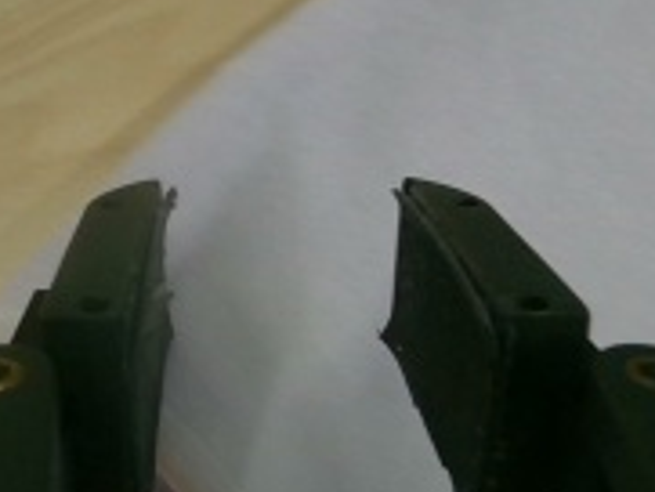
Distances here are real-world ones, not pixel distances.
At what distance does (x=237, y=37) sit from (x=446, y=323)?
109 millimetres

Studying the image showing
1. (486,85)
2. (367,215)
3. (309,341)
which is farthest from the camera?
(486,85)

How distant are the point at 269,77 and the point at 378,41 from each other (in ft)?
0.107

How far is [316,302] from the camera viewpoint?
5.76 inches

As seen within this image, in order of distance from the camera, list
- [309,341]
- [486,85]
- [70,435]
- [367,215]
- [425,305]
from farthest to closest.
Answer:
[486,85] → [367,215] → [309,341] → [425,305] → [70,435]

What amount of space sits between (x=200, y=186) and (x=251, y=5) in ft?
0.175

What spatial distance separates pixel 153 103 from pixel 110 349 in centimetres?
9.7

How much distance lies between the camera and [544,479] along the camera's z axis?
80 mm

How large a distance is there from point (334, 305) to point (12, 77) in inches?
3.08

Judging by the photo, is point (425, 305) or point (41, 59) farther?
point (41, 59)

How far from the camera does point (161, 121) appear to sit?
158mm

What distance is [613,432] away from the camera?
6.8cm

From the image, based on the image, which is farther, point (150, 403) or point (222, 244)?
point (222, 244)

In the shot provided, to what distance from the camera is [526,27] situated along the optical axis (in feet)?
0.692

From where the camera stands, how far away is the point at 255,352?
135 mm

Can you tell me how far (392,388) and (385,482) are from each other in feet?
0.056

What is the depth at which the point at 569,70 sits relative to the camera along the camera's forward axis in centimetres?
20.9

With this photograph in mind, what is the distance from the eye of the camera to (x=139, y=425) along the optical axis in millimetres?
77

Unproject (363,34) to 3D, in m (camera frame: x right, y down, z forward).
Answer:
(0.008, -0.051, 0.189)

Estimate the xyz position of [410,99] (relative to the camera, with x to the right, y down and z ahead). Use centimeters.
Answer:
(1.8, -3.4, 18.5)

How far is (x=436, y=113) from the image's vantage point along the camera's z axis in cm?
18.5

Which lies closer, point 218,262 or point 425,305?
point 425,305

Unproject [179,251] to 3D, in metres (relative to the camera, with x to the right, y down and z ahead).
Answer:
(-0.028, 0.001, 0.144)
